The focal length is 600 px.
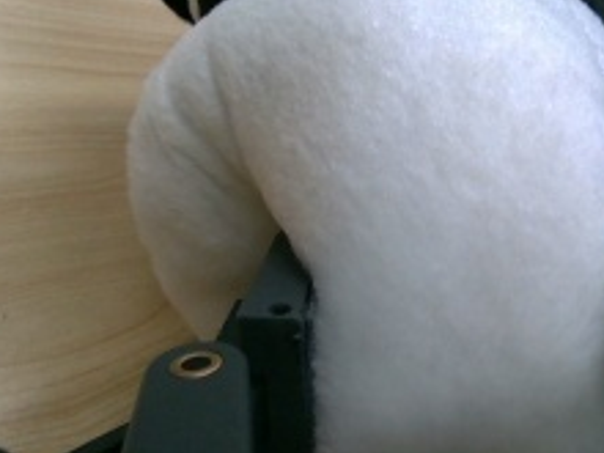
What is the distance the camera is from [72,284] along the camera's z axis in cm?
20.9

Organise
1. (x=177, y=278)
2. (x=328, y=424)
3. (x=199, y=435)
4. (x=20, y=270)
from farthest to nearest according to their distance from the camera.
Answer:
(x=20, y=270) > (x=177, y=278) > (x=328, y=424) > (x=199, y=435)

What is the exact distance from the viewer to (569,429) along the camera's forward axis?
7.6 centimetres

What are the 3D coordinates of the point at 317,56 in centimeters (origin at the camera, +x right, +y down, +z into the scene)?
(0.3, -2.4, 8.8)

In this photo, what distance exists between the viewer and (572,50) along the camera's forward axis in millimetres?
81

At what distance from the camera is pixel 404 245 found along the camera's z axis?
0.082 m

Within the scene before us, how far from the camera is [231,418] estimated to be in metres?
0.064

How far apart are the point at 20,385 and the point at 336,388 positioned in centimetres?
13.0

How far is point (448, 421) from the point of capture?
8.0 cm

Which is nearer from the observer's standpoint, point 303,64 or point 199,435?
point 199,435

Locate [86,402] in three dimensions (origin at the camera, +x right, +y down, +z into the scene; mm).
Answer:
(-63, 53, 186)

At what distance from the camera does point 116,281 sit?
218 mm

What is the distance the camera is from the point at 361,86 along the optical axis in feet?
0.279

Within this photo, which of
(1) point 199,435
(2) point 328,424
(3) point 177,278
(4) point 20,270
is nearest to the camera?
(1) point 199,435

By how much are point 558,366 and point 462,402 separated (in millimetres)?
14

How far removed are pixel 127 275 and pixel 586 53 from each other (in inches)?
6.97

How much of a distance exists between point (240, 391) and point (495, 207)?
0.041 metres

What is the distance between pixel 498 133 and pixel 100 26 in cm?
26.8

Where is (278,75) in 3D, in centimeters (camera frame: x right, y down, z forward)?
(-0.3, -2.2, 9.0)

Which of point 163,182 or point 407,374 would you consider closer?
point 407,374

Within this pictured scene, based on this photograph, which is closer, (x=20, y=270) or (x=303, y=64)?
(x=303, y=64)

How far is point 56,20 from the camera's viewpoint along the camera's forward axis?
0.953 ft
